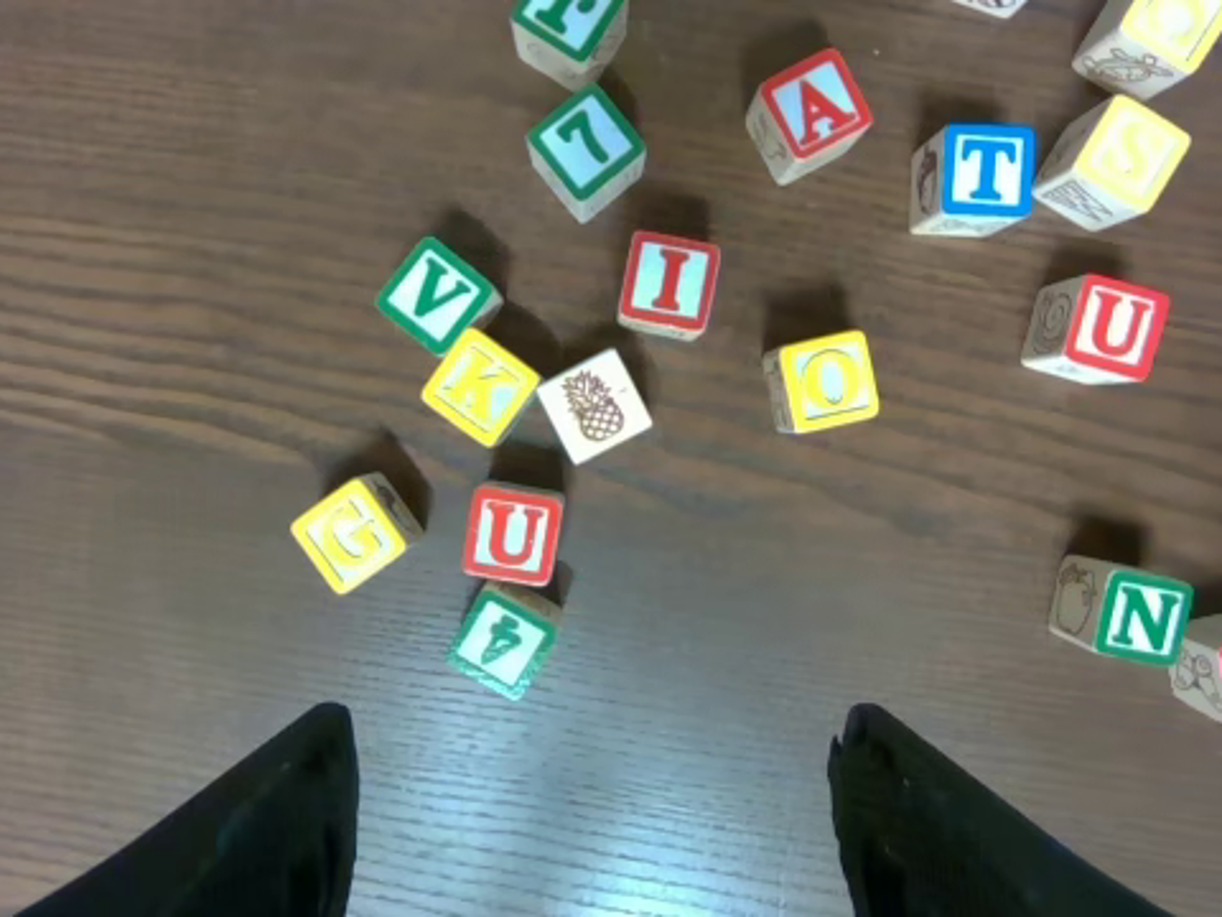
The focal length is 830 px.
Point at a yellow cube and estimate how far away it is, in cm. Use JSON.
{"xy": [360, 526], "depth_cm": 28.1}
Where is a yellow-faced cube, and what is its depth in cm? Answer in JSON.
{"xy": [818, 370], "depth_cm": 27.7}
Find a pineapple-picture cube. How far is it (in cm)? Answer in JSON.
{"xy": [591, 396], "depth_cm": 27.8}
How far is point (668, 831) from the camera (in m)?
0.32
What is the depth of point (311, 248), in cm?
30.7
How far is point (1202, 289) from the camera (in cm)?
30.4
